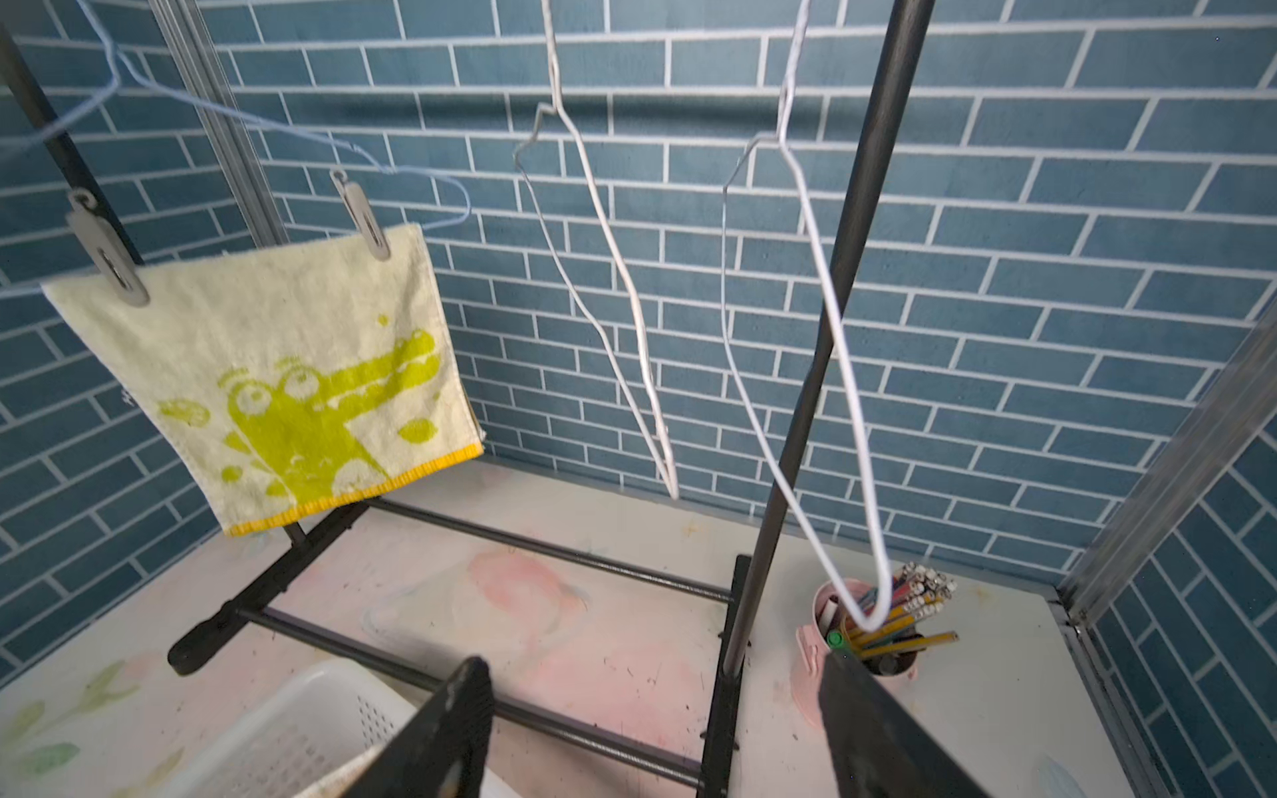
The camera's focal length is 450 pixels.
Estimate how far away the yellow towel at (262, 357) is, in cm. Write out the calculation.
Real size ≈ 23.9 cm
Edges: (231, 254), (309, 514)
Size in pixels = √((309 − 231)² + (514 − 254)²) = 271 px
Depth = focal length × real size ÷ size in pixels = 450 × 23.9 ÷ 271 = 39.7 cm
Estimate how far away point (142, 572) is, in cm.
62.7
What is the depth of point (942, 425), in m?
0.541
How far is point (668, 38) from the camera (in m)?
0.453
